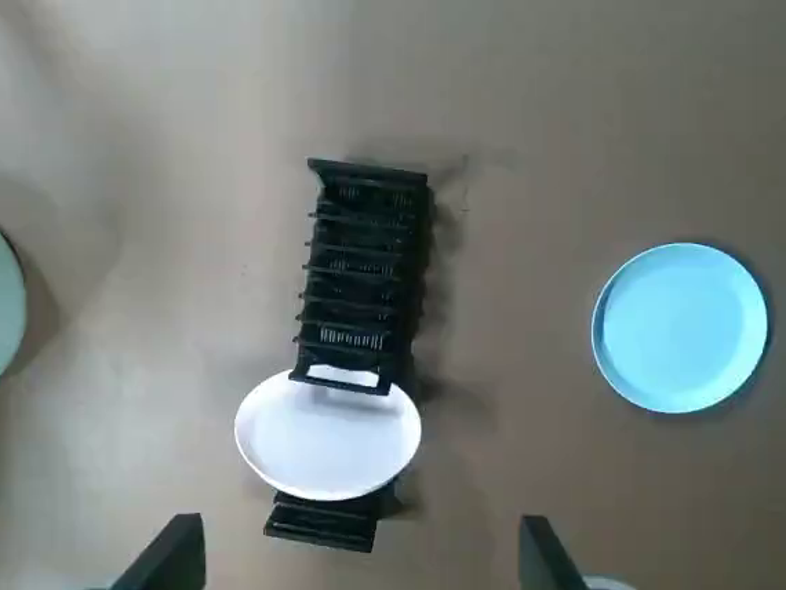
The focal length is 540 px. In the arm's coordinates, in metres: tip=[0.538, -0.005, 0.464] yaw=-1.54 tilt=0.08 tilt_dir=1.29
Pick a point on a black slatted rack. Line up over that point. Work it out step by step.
Black slatted rack: pixel (370, 241)
Spot straight below the gripper: (418, 343)
Error right in the image ~ -0.050 m
Error up in the image ~ 0.114 m
Image right, in the arm's axes = (cos(yaw), sin(yaw)) = (cos(-1.54), sin(-1.54)) = (0.031, -1.000)
Image up, in the arm's axes = (-sin(yaw), cos(yaw)) = (1.000, 0.031)
Move = error right * image right + error up * image up = -0.050 * (0.031, -1.000) + 0.114 * (1.000, 0.031) = (0.112, 0.054) m
Target = tip + move = (0.538, -0.005) + (0.112, 0.054) = (0.650, 0.049) m
Distance to move = sqrt(0.112**2 + 0.054**2) = 0.124 m
Lined up before moving (within 0.02 m)? 0.124 >= 0.02, so no
